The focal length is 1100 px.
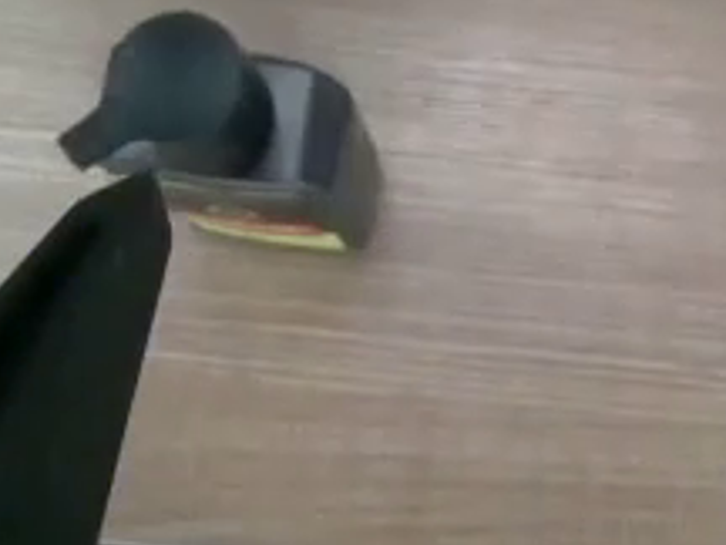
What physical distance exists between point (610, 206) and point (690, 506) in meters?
0.107

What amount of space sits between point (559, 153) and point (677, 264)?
5.7cm

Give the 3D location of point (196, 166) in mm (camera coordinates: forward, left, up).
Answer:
(283, 40, 27)

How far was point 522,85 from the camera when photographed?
1.277 ft

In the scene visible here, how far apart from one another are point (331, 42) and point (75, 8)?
0.094 metres

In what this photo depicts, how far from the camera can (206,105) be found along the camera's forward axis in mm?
263

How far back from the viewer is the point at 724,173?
37.6cm

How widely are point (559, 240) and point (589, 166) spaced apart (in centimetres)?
2.9

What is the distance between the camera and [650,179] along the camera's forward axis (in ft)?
1.244

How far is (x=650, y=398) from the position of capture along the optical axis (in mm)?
369

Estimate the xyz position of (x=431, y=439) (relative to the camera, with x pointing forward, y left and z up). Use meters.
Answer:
(0.376, -0.025, -0.056)

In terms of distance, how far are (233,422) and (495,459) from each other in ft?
0.295

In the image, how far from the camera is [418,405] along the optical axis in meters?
0.378

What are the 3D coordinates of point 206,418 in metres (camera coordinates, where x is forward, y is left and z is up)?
(0.385, 0.051, -0.050)

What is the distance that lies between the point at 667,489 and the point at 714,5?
0.174 meters

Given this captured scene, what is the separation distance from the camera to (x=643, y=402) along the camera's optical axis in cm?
36.9

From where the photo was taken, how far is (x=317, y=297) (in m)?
0.387

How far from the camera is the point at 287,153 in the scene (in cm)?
29.1
